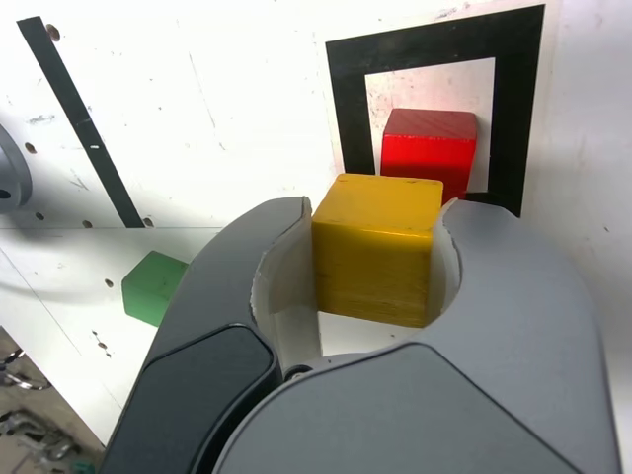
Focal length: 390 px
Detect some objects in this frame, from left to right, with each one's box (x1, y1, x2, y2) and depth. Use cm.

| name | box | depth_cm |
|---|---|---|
| green block | [121, 251, 188, 327] | 28.9 |
| red wooden block | [380, 109, 477, 203] | 16.8 |

